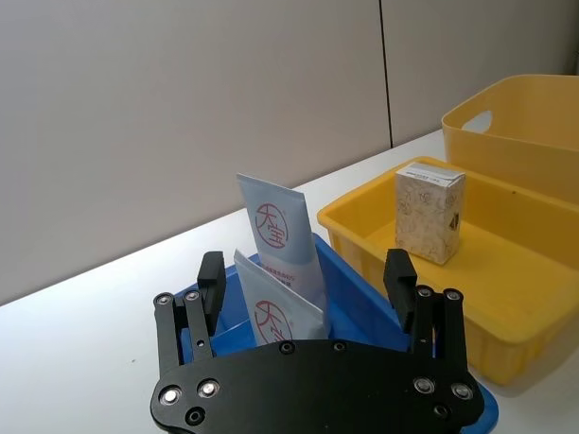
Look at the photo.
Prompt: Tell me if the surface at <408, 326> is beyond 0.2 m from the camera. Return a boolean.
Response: false

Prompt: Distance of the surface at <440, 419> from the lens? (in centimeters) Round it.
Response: Its depth is about 10 cm.

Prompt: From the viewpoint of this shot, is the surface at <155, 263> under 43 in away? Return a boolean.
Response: true

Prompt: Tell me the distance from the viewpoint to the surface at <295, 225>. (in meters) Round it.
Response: Roughly 0.26 m from the viewpoint.

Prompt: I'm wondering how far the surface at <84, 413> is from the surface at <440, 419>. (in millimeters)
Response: I get 342 mm.

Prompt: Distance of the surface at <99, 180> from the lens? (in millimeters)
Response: Maybe 469 mm.

